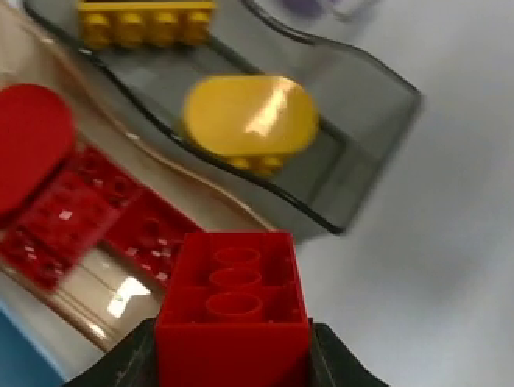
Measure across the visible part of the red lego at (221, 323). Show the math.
Physical span ≈ 3.2 cm
Edges: (156, 323), (307, 323)
Span in the image = 307 - 156 = 151 px
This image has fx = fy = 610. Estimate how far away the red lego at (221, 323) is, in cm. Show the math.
Depth = focal length * physical span / span in the image = 610 * 3.2 / 151 = 12.9 cm
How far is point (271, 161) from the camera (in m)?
0.287
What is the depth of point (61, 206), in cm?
26.7
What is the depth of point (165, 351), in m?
0.126
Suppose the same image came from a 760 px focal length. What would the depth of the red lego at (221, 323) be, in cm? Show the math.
Depth = focal length * physical span / span in the image = 760 * 3.2 / 151 = 16.1 cm
